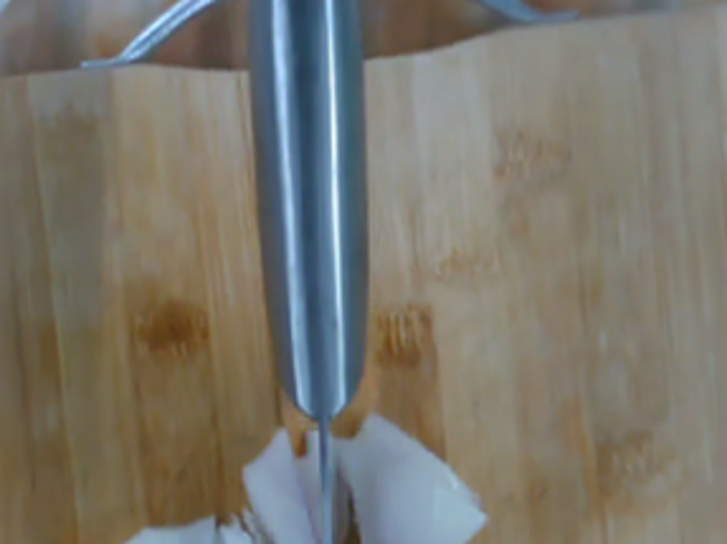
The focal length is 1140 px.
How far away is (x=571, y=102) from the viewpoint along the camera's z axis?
30.3 cm

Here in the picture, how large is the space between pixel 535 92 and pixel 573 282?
0.166 ft

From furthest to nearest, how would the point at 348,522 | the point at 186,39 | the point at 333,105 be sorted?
the point at 186,39
the point at 348,522
the point at 333,105

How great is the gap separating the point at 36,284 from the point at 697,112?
0.587ft

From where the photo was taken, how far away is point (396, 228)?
0.989 ft

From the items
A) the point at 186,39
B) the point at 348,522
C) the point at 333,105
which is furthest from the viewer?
the point at 186,39

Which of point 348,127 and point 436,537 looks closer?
point 348,127

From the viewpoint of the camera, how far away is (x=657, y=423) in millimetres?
304

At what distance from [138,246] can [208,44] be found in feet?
0.195

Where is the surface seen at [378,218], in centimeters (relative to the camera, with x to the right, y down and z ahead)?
(0.4, -1.4, 30.2)

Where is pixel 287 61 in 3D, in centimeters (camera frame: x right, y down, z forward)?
(-1.1, -2.9, 16.2)

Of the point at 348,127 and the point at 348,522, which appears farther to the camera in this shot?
the point at 348,522

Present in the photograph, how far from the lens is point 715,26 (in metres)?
0.304

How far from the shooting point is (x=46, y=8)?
316mm

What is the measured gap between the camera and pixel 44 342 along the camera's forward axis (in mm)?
300

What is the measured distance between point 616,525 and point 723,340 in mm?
56

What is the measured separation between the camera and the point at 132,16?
1.040 ft

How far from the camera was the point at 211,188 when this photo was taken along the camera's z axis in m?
0.301

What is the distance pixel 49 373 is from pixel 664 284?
16.4 cm

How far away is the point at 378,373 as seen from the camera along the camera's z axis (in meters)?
0.301

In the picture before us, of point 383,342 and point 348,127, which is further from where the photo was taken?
point 383,342

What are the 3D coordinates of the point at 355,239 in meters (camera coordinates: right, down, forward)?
(-0.001, -0.005, 0.169)
